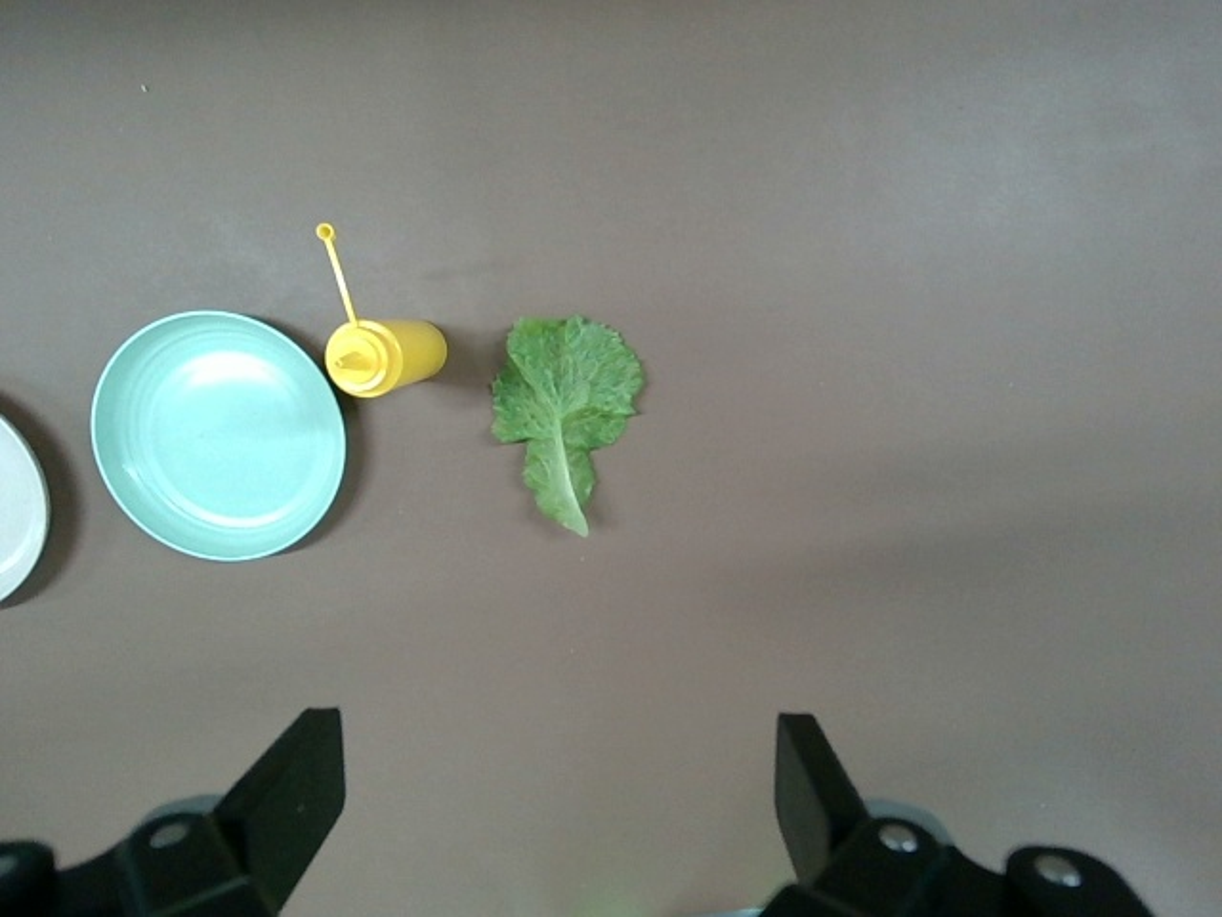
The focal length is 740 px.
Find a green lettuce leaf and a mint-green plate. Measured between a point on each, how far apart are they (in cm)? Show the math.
Green lettuce leaf: pixel (569, 381), depth ≈ 58.2 cm
Mint-green plate: pixel (218, 425), depth ≈ 59.4 cm
Offset in the image plane ≈ 28.7 cm
Depth offset = 59.4 - 58.2 = 1.2 cm
Straight-line distance = √(offset in the image plane² + depth offset²) = √(28.7² + 1.2²) = 28.7 cm
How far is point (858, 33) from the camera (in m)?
0.554
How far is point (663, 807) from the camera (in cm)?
66.4
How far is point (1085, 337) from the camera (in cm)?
59.5
